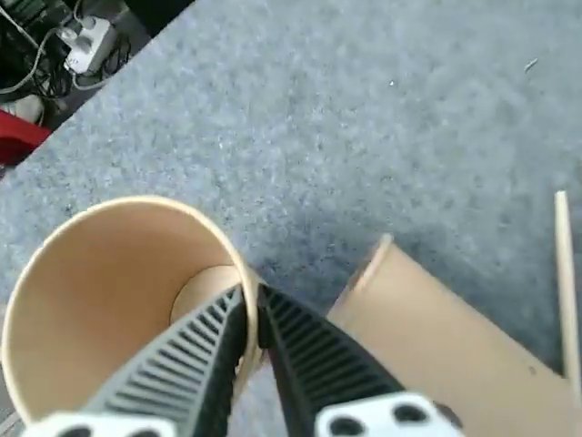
Of the surface at (x=179, y=359) and the surface at (x=68, y=285), the one sitting further away is the surface at (x=68, y=285).
The camera depth at the surface at (x=204, y=382) is 3.3 in.
The range from the camera to the surface at (x=51, y=246) is 5.5 in.
The depth of the surface at (x=162, y=420) is 3.0 in.
The camera depth at the surface at (x=328, y=349) is 3.8 in.
